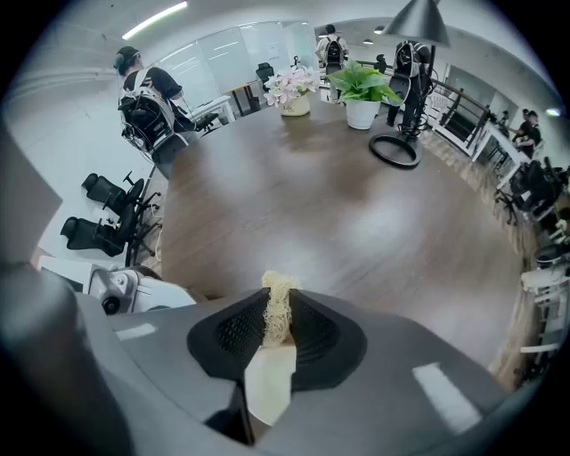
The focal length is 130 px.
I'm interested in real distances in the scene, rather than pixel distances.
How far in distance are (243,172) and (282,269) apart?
0.26 meters

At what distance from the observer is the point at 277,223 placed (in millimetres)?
234

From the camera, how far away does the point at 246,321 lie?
7.3cm

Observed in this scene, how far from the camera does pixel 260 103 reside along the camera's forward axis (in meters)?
3.01

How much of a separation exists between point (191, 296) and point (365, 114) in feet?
1.80

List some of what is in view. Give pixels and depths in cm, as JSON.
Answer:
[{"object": "straw-coloured loofah sponge", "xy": [277, 307], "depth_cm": 9.9}]

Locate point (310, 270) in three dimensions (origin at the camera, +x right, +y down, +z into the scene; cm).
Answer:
(3.9, 6.4, 18.6)

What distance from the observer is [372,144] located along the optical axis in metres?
0.28

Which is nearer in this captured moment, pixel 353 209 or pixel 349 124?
pixel 353 209

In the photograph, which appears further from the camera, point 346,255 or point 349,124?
point 349,124

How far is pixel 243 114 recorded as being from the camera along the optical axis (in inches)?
118.22

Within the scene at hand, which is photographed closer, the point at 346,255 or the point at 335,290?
the point at 335,290

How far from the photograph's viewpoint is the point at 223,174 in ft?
1.12

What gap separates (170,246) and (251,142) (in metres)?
0.39

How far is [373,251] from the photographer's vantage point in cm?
17.9

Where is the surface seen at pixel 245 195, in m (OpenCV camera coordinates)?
(-0.082, -0.065, 0.283)

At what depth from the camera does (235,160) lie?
1.198 ft

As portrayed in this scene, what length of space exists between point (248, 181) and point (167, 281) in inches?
11.17
